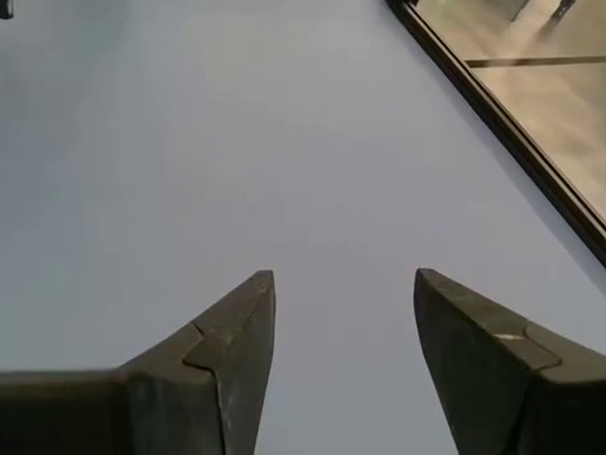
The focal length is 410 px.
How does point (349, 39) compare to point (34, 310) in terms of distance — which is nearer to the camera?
point (34, 310)

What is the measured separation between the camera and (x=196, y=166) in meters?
0.312

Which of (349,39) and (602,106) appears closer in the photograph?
(349,39)

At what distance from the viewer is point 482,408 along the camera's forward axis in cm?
7.4

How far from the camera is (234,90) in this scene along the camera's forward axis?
1.222 feet

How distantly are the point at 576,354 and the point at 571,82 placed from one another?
3.083 meters

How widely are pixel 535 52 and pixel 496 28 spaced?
299 mm

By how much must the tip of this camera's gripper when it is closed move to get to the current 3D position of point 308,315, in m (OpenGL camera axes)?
(-0.007, -0.039, -0.156)

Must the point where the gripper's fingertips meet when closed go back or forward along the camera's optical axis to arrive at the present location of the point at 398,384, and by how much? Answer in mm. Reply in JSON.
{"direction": "forward", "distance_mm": 145}

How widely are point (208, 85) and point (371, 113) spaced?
158 mm

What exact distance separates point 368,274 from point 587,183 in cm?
211.9

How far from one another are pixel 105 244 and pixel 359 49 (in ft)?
1.165

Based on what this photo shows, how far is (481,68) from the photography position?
2319mm

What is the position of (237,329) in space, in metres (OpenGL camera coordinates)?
(-0.011, -0.018, -0.072)

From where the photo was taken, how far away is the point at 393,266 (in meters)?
0.305

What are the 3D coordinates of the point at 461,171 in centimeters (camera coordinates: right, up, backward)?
(15.1, 5.4, -39.0)

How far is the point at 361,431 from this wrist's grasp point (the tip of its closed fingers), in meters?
0.160

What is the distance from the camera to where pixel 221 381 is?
0.199 feet

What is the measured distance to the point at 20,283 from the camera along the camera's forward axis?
0.232m

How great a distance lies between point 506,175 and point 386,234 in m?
0.170

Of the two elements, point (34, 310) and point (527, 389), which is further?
point (34, 310)

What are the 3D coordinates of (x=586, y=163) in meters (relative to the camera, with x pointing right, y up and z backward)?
(1.427, 0.321, -2.035)

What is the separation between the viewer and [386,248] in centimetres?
31.3

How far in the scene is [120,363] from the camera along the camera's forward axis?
22.2cm

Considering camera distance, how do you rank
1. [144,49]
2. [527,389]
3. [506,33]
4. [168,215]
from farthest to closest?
[506,33], [144,49], [168,215], [527,389]

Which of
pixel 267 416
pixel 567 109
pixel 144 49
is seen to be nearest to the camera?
pixel 267 416

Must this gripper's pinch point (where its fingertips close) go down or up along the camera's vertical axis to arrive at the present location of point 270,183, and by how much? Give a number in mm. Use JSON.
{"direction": "up", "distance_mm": 52}
